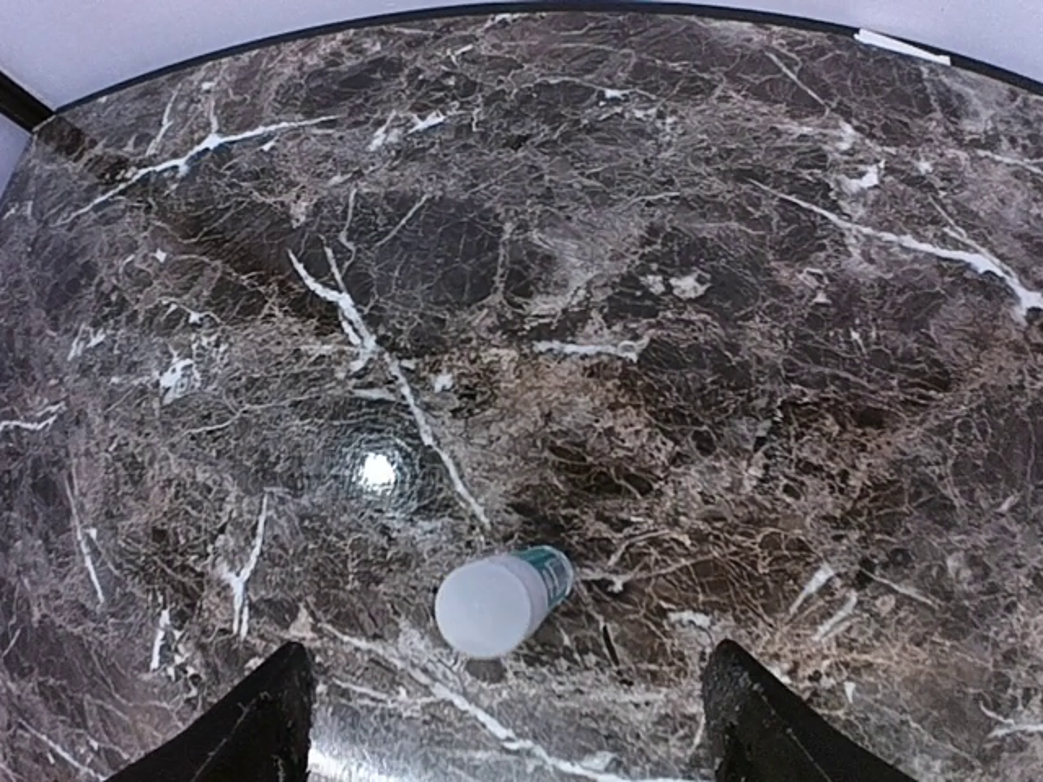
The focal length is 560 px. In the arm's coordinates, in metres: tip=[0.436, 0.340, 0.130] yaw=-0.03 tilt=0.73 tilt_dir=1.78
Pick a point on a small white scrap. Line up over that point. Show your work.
Small white scrap: pixel (864, 36)
Where the gripper would land: (532, 648)
Error right in the image: about 0.185 m
Error up in the image: about 0.278 m
Image right, in the arm's axes = (cos(yaw), sin(yaw)) = (cos(-0.03), sin(-0.03)) = (1.000, -0.030)
Image up, in the arm's axes = (-sin(yaw), cos(yaw)) = (0.030, 1.000)
Move = error right * image right + error up * image up = 0.185 * (1.000, -0.030) + 0.278 * (0.030, 1.000) = (0.193, 0.272) m
Goal = tip + move = (0.436, 0.340) + (0.193, 0.272) = (0.629, 0.612) m
Length of the move = sqrt(0.193^2 + 0.272^2) = 0.334 m
Lined up before the move (within 0.02 m)? 0.334 >= 0.02, so no
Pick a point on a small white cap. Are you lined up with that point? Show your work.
Small white cap: pixel (483, 603)
Where the gripper would land: (532, 648)
Error right in the image: about -0.011 m
Error up in the image: about 0.011 m
Image right, in the arm's axes = (cos(yaw), sin(yaw)) = (cos(-0.03), sin(-0.03)) = (1.000, -0.030)
Image up, in the arm's axes = (-sin(yaw), cos(yaw)) = (0.030, 1.000)
Move = error right * image right + error up * image up = -0.011 * (1.000, -0.030) + 0.011 * (0.030, 1.000) = (-0.011, 0.011) m
Goal = tip + move = (0.436, 0.340) + (-0.011, 0.011) = (0.425, 0.351) m
Length of the move = sqrt((-0.011)^2 + 0.011^2) = 0.016 m
Lined up (within 0.02 m)? 0.016 < 0.02, so yes
